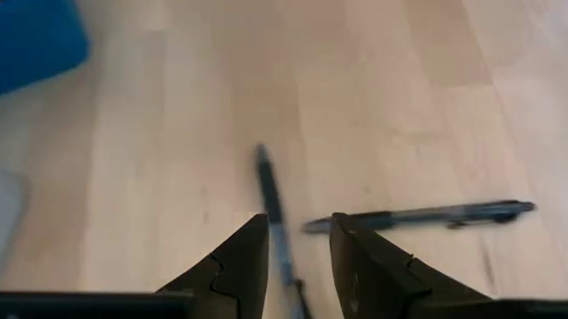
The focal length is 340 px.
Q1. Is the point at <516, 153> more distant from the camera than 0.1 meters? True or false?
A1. true

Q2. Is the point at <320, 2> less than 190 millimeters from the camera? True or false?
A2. false

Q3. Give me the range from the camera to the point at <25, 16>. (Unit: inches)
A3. about 7.6 inches

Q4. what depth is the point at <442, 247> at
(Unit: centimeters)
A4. about 20.3 centimeters

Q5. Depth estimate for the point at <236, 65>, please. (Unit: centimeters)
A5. about 24.8 centimeters

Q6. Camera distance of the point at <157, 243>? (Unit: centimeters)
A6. about 19.8 centimeters

